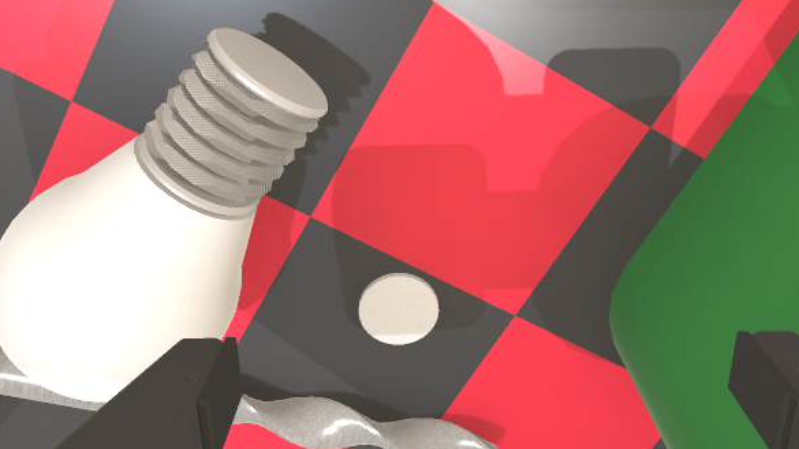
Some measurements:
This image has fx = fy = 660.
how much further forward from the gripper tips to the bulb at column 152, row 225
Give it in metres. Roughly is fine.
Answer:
0.02m
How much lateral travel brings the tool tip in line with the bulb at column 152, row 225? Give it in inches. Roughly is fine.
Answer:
2in left
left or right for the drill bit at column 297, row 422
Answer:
left
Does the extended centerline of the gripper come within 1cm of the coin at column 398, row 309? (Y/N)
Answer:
N
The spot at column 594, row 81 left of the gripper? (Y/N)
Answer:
N
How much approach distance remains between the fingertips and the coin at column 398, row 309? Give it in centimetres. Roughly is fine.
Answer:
6cm
